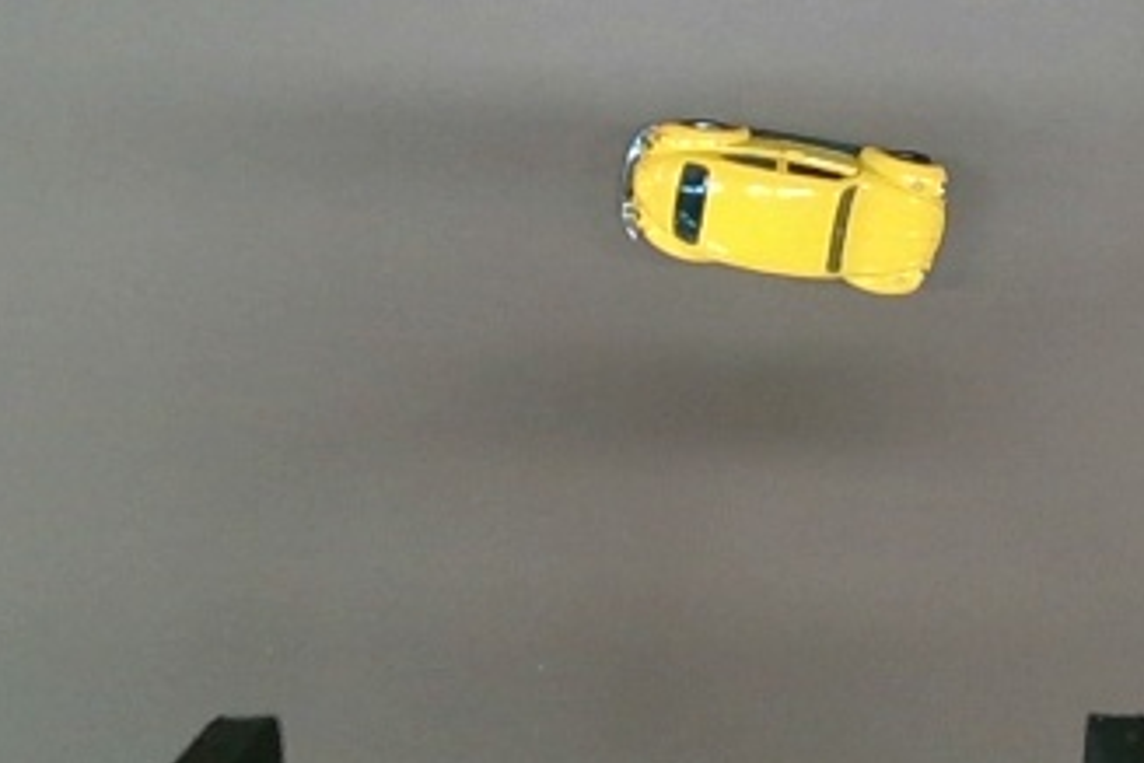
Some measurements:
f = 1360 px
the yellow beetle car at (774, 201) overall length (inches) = 4.2
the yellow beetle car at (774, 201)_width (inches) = 1.8
